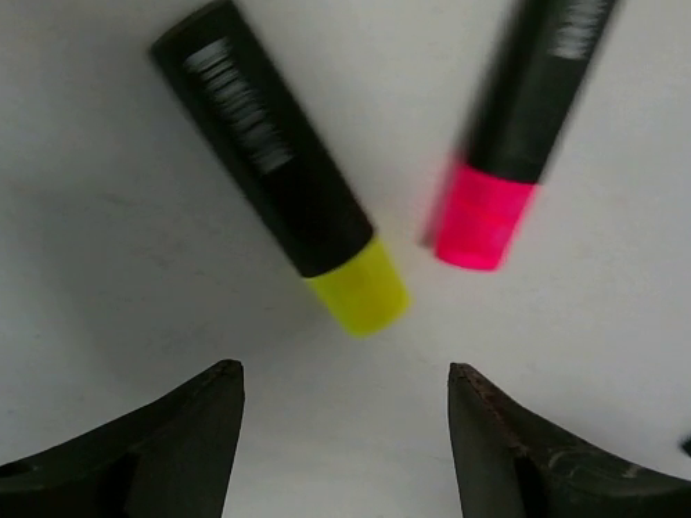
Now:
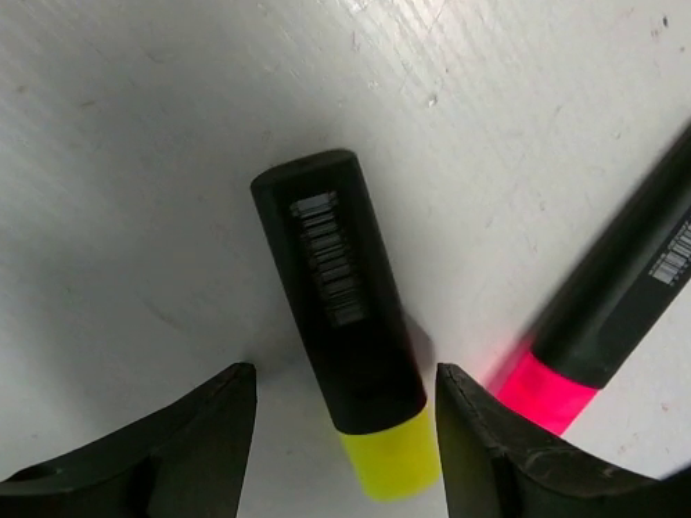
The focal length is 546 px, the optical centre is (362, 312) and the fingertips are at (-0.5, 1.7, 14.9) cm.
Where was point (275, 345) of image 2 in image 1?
[226, 210]
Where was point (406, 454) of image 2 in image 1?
[373, 285]
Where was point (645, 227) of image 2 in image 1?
[541, 4]
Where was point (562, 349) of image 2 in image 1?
[493, 152]
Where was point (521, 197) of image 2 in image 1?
[414, 2]
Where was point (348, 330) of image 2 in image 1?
[279, 174]
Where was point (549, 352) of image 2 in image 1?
[482, 158]
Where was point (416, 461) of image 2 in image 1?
[384, 290]
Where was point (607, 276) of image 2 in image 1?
[515, 66]
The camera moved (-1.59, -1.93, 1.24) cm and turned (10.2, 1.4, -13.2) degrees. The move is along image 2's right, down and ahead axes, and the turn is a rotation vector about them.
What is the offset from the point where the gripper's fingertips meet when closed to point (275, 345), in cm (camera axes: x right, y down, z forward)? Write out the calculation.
Same point in image 1: (226, 210)
Lens distortion: small
Without the rotation = (226, 210) rotated by (-10.2, -1.4, 13.2) degrees = (230, 278)
Disparity in y = 278 - 345 = -67 px
Pixels from centre = 278 - 312 = -34 px
Depth = (focal length * move down - pixels from centre * move ahead) / disparity = (546 * (-1.93) - (-34) * 1.24) / (-67) = (-1053.78 - (-42.16)) / (-67) = -1011.62 / (-67) = 15.1 cm
Right of the camera = (x - centre x) * depth / focal length = (275 - 362) * 15.1 / 546 = -2.4 cm
Down from the camera = (y - centre y) * depth / focal length = (345 - 312) * 15.1 / 546 = 0.9 cm
From the fingertips = (right, down, depth) - fingertips = (-2.4, 0.9, 15.1) - (-0.5, 1.7, 14.9) = (-1.9, -0.8, 0.2) cm
Between the fingers? maybe
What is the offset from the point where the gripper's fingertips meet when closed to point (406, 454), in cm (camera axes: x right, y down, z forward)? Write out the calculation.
Same point in image 1: (373, 285)
Lens distortion: small
Without the rotation = (373, 285) rotated by (-10.2, -1.4, 13.2) degrees = (354, 383)
Disparity in y = 383 - 454 = -71 px
Pixels from centre = 383 - 312 = 71 px
Depth = (focal length * move down - pixels from centre * move ahead) / disparity = (546 * (-1.93) - 71 * 1.24) / (-71) = (-1053.78 - 88.04) / (-71) = -1141.82 / (-71) = 16.1 cm
Right of the camera = (x - centre x) * depth / focal length = (406 - 362) * 16.1 / 546 = 1.3 cm
Down from the camera = (y - centre y) * depth / focal length = (454 - 312) * 16.1 / 546 = 4.2 cm
From the fingertips = (right, down, depth) - fingertips = (1.3, 4.2, 16.1) - (-0.5, 1.7, 14.9) = (1.8, 2.5, 1.2) cm
Between the fingers? no
